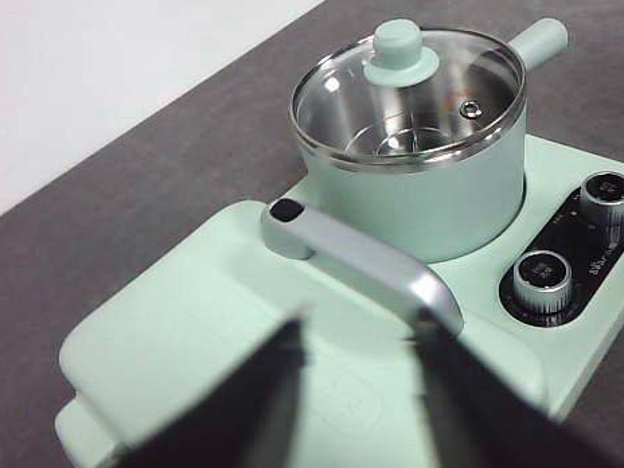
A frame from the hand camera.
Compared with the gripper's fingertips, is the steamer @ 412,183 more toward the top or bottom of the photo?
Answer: The steamer @ 412,183 is closer to the top edge than the gripper's fingertips.
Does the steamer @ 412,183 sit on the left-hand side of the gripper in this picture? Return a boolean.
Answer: false
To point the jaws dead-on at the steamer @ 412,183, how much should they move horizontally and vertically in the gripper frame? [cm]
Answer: Move 2.9 cm to the right and 5.6 cm down.
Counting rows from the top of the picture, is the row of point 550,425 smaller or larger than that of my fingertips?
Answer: The row number is larger for point 550,425.
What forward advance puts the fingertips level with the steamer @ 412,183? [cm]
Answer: That'd be 23.3 cm.
